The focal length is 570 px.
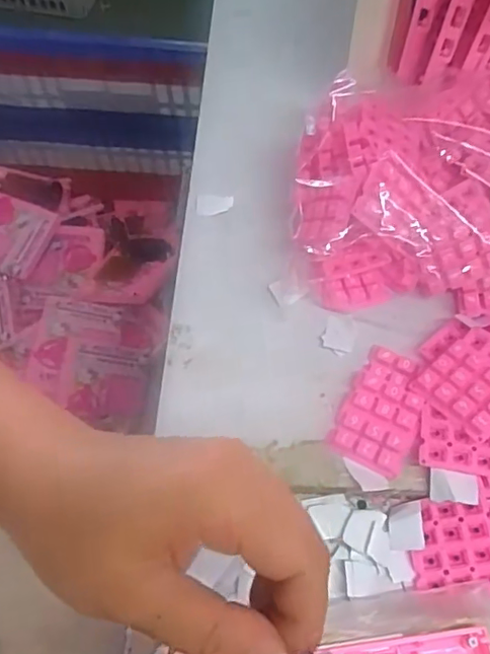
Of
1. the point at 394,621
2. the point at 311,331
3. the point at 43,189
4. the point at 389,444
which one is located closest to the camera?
the point at 394,621

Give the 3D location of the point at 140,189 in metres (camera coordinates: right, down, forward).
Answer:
(-0.219, -0.290, 1.242)

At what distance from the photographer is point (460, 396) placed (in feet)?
1.146

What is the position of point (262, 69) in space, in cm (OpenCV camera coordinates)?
(1.9, -25.5, 57.7)

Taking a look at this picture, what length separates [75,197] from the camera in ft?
4.111

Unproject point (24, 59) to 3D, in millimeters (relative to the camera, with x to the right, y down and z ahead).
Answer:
(-362, -442, 997)

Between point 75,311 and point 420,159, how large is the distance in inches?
27.04

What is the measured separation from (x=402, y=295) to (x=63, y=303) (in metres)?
0.683

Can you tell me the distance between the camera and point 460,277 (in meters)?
0.402

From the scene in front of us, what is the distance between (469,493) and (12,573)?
0.301 meters

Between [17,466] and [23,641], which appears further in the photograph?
[23,641]

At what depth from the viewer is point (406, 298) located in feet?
1.384

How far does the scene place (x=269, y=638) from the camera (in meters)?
0.182

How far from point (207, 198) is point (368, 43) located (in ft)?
0.612

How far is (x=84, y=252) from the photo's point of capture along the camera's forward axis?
105.3 cm

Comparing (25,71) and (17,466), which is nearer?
(17,466)

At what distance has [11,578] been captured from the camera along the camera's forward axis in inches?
15.02

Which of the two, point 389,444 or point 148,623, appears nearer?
point 148,623

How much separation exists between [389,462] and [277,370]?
9.9 cm

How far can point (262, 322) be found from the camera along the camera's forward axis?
1.370 feet

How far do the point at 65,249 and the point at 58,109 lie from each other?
27.4 centimetres

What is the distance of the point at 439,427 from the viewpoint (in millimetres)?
353

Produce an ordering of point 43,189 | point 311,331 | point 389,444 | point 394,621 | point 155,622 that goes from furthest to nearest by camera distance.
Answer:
point 43,189
point 311,331
point 389,444
point 394,621
point 155,622
